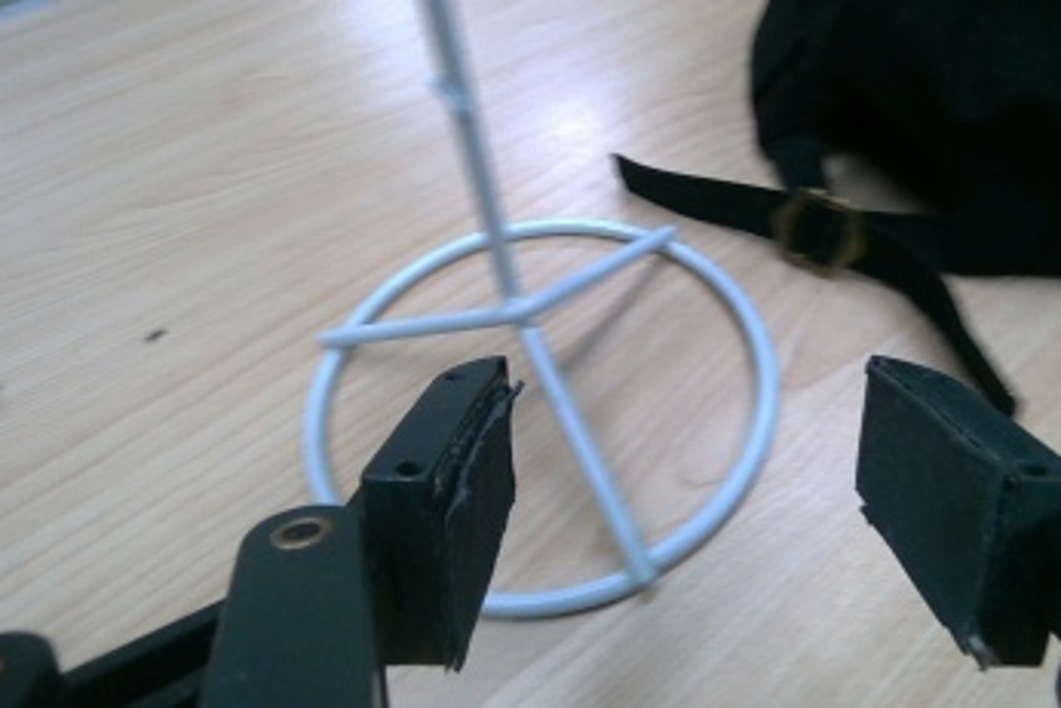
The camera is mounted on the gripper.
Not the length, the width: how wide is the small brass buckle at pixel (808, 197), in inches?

1.1 in

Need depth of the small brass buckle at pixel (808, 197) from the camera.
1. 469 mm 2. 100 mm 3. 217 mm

3

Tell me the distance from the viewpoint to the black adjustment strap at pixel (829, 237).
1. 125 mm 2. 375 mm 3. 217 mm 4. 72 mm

3

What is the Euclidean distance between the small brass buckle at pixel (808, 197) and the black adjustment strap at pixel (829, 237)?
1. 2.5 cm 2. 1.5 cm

2

